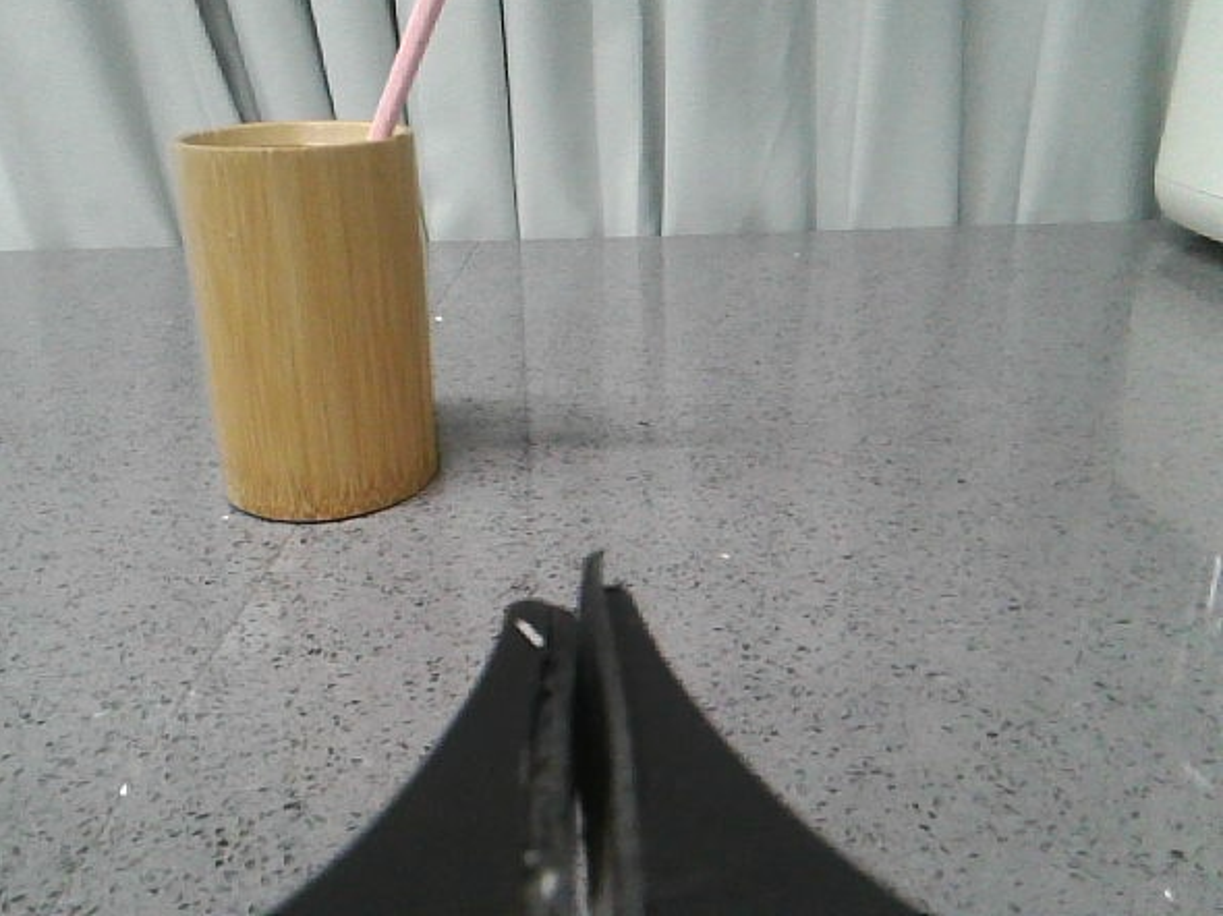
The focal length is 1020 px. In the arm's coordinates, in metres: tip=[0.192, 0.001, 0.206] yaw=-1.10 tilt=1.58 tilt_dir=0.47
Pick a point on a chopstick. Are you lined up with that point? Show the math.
Chopstick: pixel (417, 30)
Where the gripper would land if lowered straight down: below the picture
Offset right in the picture ≈ -0.041 m
Offset up in the picture ≈ 0.243 m
Picture right, in the arm's axes = (cos(yaw), sin(yaw)) = (cos(-1.10), sin(-1.10)) = (0.454, -0.891)
Picture up, in the arm's axes = (-sin(yaw), cos(yaw)) = (0.891, 0.454)
Move = offset right × picture right + offset up × picture up = -0.041 × (0.454, -0.891) + 0.243 × (0.891, 0.454) = (0.198, 0.147) m
Target = tip + move = (0.192, 0.001) + (0.198, 0.147) = (0.390, 0.148) m
Length of the move = √(0.198² + 0.147²) = 0.247 m
Lined up (within 0.02 m)? 0.247 ≥ 0.02, so no
